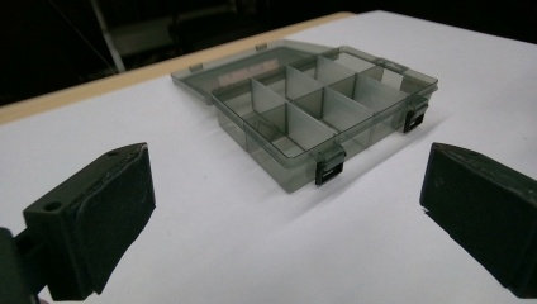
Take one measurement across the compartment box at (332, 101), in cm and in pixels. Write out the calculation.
Real span ~ 21.8 cm
Opposite edges: (228, 133), (424, 74)
Span in pixels = sqrt((424 - 228)**2 + (133 - 74)**2) = 205 px
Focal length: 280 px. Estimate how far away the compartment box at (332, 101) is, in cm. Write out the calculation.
Depth = focal length * real span / span in pixels = 280 * 21.8 / 205 = 29.8 cm
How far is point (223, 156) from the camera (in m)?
0.267
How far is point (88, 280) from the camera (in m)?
0.063
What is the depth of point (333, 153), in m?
0.219
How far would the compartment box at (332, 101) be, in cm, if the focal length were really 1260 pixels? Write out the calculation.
Depth = focal length * real span / span in pixels = 1260 * 21.8 / 205 = 134.0 cm
